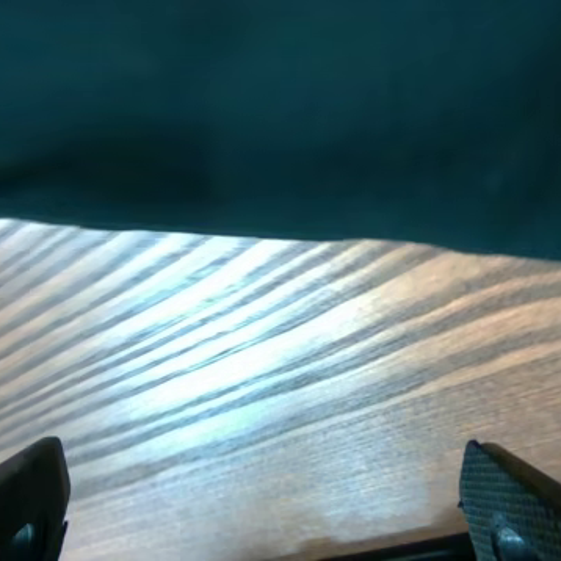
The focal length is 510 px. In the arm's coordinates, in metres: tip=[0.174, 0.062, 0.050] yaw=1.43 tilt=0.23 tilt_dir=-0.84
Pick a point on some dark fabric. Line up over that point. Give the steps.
Dark fabric: pixel (539, 127)
Going straight down, the gripper lands at: (309, 275)
Gap right in the picture ≈ 0.050 m
Gap up in the picture ≈ 0.046 m
Picture right, in the arm's axes = (cos(yaw), sin(yaw)) = (cos(1.43), sin(1.43)) = (0.140, 0.990)
Picture up, in the arm's axes = (-sin(yaw), cos(yaw)) = (-0.990, 0.140)
Move = gap right * picture right + gap up * picture up = 0.050 * (0.140, 0.990) + 0.046 * (-0.990, 0.140) = (-0.039, 0.056) m
Goal = tip + move = (0.174, 0.062) + (-0.039, 0.056) = (0.135, 0.118) m
Distance to move = sqrt((-0.039)^2 + 0.056^2) = 0.068 m
Lined up to begin with (within 0.02 m)? 0.068 >= 0.02, so no
